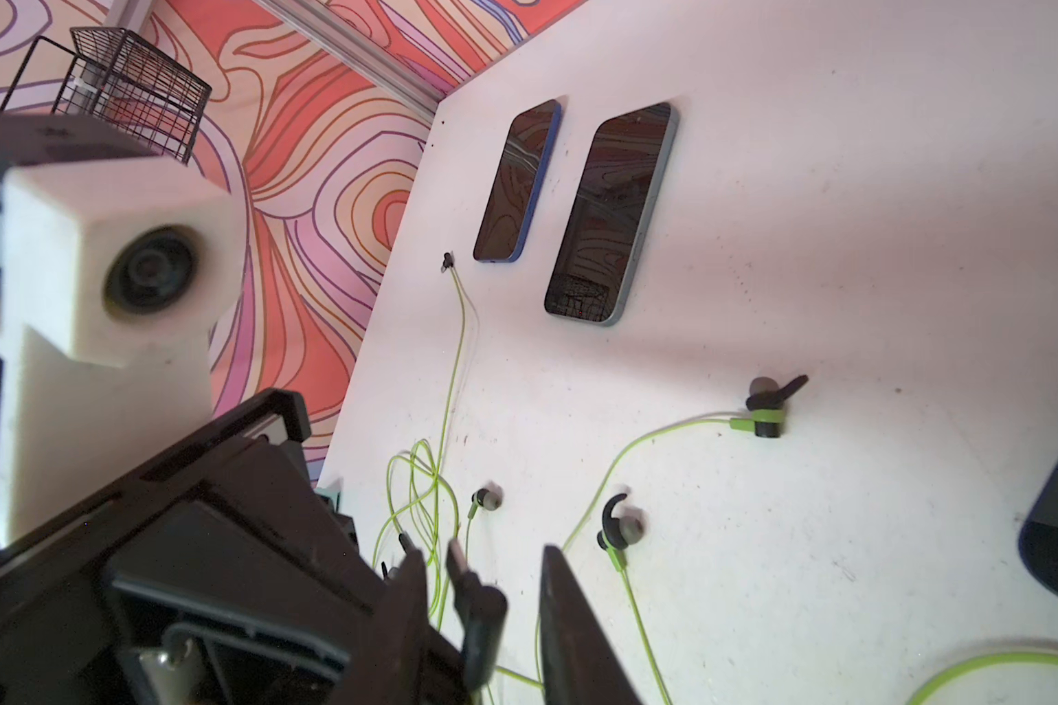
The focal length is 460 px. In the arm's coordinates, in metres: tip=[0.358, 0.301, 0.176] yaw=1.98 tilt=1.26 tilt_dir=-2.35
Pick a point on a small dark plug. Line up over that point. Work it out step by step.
Small dark plug: pixel (477, 602)
Where the gripper would land: (806, 619)
Gap right in the image ~ -0.001 m
Gap up in the image ~ -0.005 m (measured in the arm's xy plane; from this camera angle, the point appears above the landing spot)
Image right, in the arm's axes = (cos(yaw), sin(yaw)) = (cos(1.98), sin(1.98)) = (-0.398, 0.917)
Image up, in the arm's axes = (-sin(yaw), cos(yaw)) = (-0.917, -0.398)
Move = gap right * image right + gap up * image up = -0.001 * (-0.398, 0.917) + (-0.005) * (-0.917, -0.398) = (0.005, 0.001) m
New position = tip + move = (0.358, 0.301) + (0.005, 0.001) = (0.363, 0.302) m
Distance to move = sqrt(0.005**2 + 0.001**2) = 0.005 m
Lined up already (within 0.02 m)? 0.005 < 0.02, so yes
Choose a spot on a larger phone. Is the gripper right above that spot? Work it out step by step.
Larger phone: pixel (613, 213)
Where the gripper would land: (806, 619)
Gap right in the image ~ -0.037 m
Gap up in the image ~ 0.230 m
Image right, in the arm's axes = (cos(yaw), sin(yaw)) = (cos(1.98), sin(1.98)) = (-0.398, 0.917)
Image up, in the arm's axes = (-sin(yaw), cos(yaw)) = (-0.917, -0.398)
Move = gap right * image right + gap up * image up = -0.037 * (-0.398, 0.917) + 0.230 * (-0.917, -0.398) = (-0.196, -0.125) m
New position = tip + move = (0.358, 0.301) + (-0.196, -0.125) = (0.162, 0.176) m
Distance to move = sqrt((-0.196)**2 + (-0.125)**2) = 0.232 m
Lined up (within 0.02 m)? 0.232 >= 0.02, so no
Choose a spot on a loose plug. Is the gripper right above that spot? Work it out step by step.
Loose plug: pixel (449, 263)
Where the gripper would land: (806, 619)
Gap right in the image ~ -0.243 m
Gap up in the image ~ 0.324 m
Image right, in the arm's axes = (cos(yaw), sin(yaw)) = (cos(1.98), sin(1.98)) = (-0.398, 0.917)
Image up, in the arm's axes = (-sin(yaw), cos(yaw)) = (-0.917, -0.398)
Move = gap right * image right + gap up * image up = -0.243 * (-0.398, 0.917) + 0.324 * (-0.917, -0.398) = (-0.200, -0.352) m
New position = tip + move = (0.358, 0.301) + (-0.200, -0.352) = (0.158, -0.051) m
Distance to move = sqrt((-0.200)**2 + (-0.352)**2) = 0.405 m
Lined up (within 0.02 m)? 0.405 >= 0.02, so no
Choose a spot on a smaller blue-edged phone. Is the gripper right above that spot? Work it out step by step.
Smaller blue-edged phone: pixel (519, 180)
Where the gripper would land: (806, 619)
Gap right in the image ~ -0.123 m
Gap up in the image ~ 0.338 m
Image right, in the arm's axes = (cos(yaw), sin(yaw)) = (cos(1.98), sin(1.98)) = (-0.398, 0.917)
Image up, in the arm's axes = (-sin(yaw), cos(yaw)) = (-0.917, -0.398)
Move = gap right * image right + gap up * image up = -0.123 * (-0.398, 0.917) + 0.338 * (-0.917, -0.398) = (-0.261, -0.247) m
New position = tip + move = (0.358, 0.301) + (-0.261, -0.247) = (0.097, 0.054) m
Distance to move = sqrt((-0.261)**2 + (-0.247)**2) = 0.359 m
Lined up (within 0.02 m)? 0.359 >= 0.02, so no
